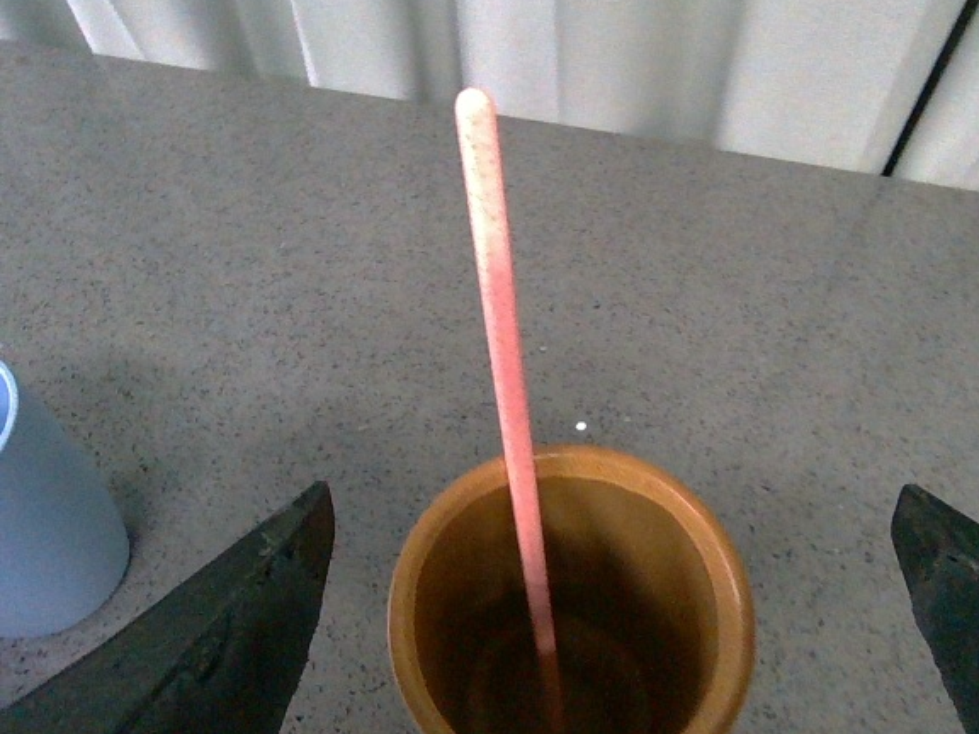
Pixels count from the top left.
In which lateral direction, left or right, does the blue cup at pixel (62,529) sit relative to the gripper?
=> left
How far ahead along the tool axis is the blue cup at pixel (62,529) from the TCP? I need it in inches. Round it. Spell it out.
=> four inches
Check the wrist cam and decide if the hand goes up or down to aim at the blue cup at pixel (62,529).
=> down
